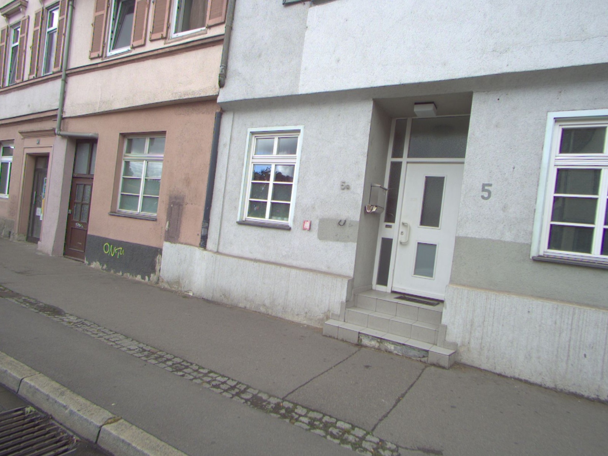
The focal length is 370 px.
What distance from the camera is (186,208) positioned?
7.42 m

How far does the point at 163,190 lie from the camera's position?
7786 mm

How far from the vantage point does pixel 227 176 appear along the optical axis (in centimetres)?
706

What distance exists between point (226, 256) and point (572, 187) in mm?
5221

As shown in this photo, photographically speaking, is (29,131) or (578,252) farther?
(29,131)

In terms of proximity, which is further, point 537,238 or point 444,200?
point 444,200

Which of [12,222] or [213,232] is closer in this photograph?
[213,232]

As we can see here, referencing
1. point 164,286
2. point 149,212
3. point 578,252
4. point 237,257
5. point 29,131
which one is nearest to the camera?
point 578,252

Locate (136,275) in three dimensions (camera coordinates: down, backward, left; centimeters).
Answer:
(99, -798, 362)

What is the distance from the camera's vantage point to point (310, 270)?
5.97 metres

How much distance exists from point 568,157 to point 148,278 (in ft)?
24.4

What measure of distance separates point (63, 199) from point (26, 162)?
249cm

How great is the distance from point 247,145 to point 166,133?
232cm

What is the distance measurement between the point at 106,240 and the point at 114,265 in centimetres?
63

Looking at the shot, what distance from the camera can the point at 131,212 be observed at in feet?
27.9

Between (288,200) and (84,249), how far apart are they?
20.0 ft

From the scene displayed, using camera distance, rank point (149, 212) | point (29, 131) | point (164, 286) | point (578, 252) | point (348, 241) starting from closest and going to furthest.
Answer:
point (578, 252) → point (348, 241) → point (164, 286) → point (149, 212) → point (29, 131)

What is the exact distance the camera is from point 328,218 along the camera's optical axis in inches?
234

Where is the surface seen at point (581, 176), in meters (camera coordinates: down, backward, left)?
(-0.58, -4.47, -3.22)

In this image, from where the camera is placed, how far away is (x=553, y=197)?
14.9ft

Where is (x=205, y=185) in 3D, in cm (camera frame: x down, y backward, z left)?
(-79, -720, 191)

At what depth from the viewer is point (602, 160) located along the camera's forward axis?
171 inches

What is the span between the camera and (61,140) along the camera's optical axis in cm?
976
